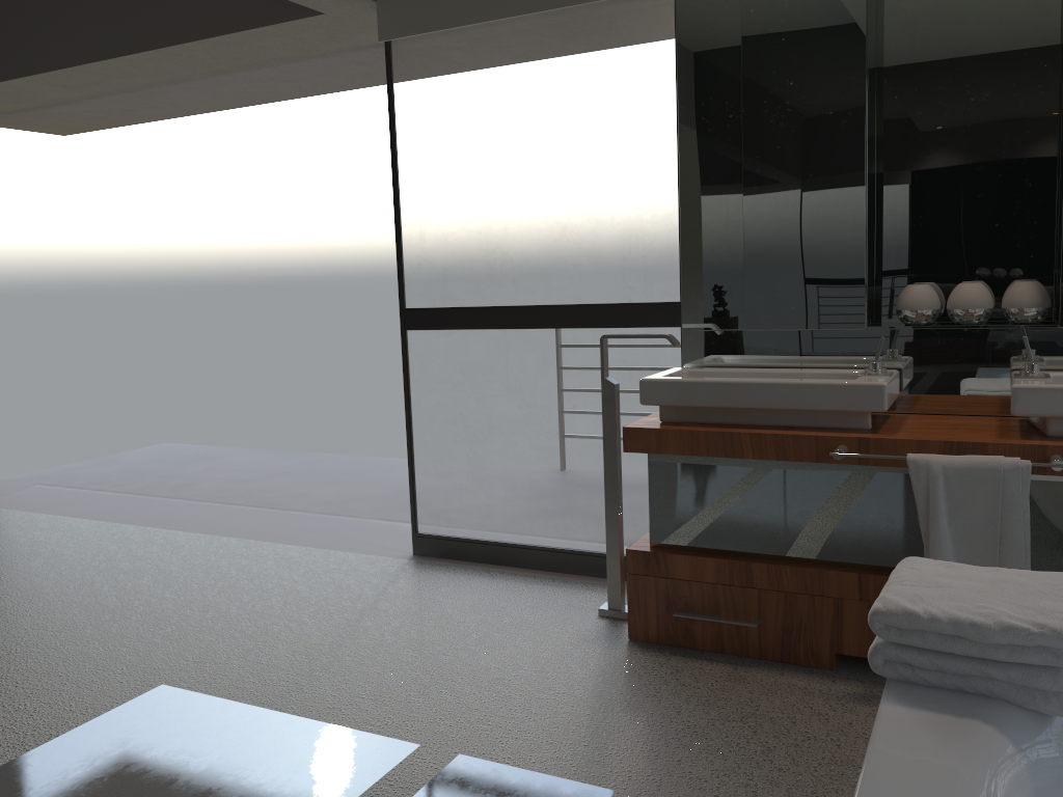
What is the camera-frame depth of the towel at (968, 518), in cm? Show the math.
Edges: (917, 510), (1030, 510)
Real size across the line of sight ≈ 29.6 cm
Apparent size = 1030 - 917 = 113 px
Focal length ≈ 920 px
Depth = focal length × real size / apparent size = 920 × 29.6 / 113 = 241.0 cm
